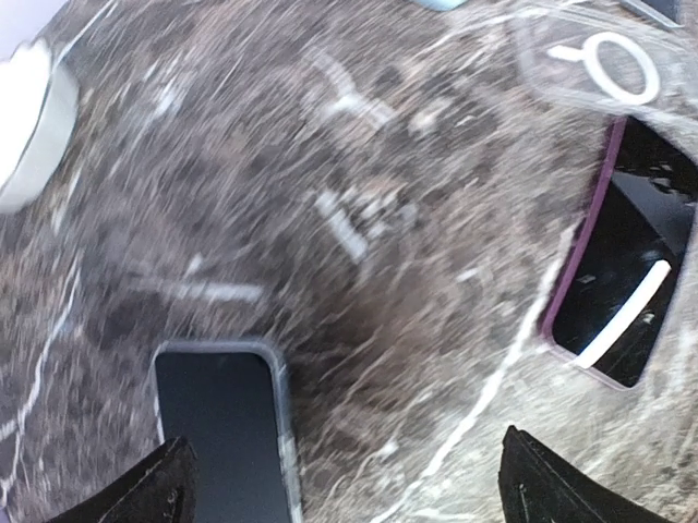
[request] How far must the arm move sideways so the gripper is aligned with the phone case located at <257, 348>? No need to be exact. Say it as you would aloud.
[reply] left by forty-one millimetres
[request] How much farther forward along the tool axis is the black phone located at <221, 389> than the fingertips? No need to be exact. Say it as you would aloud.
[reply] sixty-eight millimetres
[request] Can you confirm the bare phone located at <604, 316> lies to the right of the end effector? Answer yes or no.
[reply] yes
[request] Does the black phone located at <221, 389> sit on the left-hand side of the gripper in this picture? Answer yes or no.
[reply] yes
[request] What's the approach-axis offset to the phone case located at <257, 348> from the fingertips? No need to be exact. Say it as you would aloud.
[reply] seventy-six millimetres
